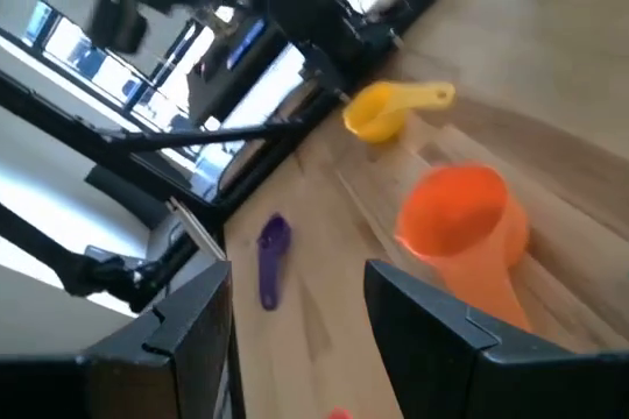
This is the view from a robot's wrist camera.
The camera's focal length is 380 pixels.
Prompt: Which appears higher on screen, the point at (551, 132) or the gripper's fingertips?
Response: The point at (551, 132)

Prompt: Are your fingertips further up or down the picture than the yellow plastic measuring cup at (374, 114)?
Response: Down

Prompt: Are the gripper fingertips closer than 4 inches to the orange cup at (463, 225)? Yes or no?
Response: No

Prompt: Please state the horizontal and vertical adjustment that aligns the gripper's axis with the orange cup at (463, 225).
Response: Right 5.9 inches, down 2.5 inches

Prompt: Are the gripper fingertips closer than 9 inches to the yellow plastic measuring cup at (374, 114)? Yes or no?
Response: No

